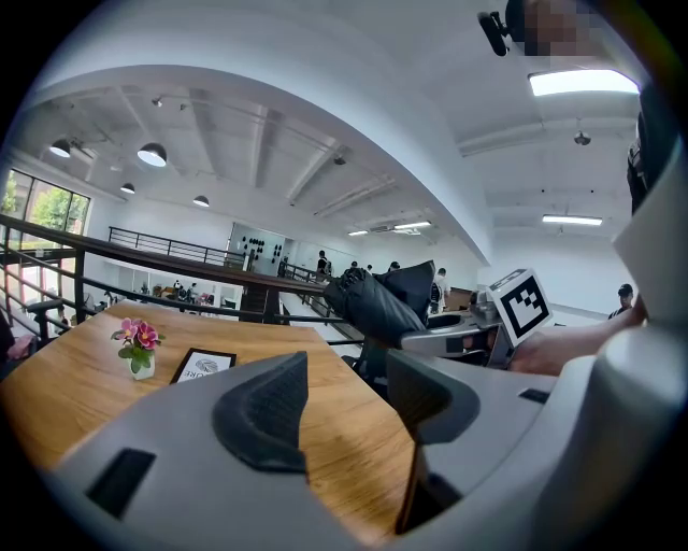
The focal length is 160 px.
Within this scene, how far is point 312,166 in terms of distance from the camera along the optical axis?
11.375 ft

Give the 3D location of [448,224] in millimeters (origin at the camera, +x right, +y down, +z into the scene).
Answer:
(1516, -712, 2062)

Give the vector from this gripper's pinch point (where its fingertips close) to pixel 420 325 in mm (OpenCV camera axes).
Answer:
(101, 21, 102)

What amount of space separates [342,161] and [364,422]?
2.93 metres

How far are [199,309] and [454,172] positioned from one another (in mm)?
3131

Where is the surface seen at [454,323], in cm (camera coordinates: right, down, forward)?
(17.3, 7.8, 22.0)

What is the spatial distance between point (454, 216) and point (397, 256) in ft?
10.88

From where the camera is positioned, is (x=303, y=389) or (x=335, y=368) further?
(x=335, y=368)

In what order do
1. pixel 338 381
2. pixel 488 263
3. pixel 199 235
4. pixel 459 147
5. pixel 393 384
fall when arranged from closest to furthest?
pixel 393 384
pixel 338 381
pixel 459 147
pixel 488 263
pixel 199 235

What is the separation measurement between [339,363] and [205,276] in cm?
76.3

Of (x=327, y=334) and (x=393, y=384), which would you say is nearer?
(x=393, y=384)

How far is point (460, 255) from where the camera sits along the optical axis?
4.07 m

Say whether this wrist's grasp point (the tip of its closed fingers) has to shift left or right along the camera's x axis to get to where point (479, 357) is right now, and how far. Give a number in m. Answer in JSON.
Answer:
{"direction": "right", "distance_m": 0.156}

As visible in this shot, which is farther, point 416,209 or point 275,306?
point 416,209

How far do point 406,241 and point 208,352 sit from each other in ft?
18.01

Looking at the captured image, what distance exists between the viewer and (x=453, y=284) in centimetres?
407.3

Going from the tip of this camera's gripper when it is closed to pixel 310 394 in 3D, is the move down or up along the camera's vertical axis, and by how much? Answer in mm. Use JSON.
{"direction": "down", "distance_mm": 279}

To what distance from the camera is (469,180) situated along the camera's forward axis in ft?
7.22

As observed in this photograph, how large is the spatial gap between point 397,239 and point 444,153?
3626 millimetres

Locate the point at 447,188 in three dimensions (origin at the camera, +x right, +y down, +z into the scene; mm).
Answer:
(1339, -1095, 1751)

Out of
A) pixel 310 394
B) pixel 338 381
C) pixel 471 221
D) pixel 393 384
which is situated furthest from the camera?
pixel 471 221

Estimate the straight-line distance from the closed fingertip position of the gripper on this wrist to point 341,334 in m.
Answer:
2.64

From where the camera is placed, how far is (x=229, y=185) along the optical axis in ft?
13.51

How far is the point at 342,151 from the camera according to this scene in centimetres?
280.7

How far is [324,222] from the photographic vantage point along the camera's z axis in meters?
5.07

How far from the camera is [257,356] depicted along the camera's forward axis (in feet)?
1.57

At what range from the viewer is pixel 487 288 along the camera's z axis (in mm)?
183
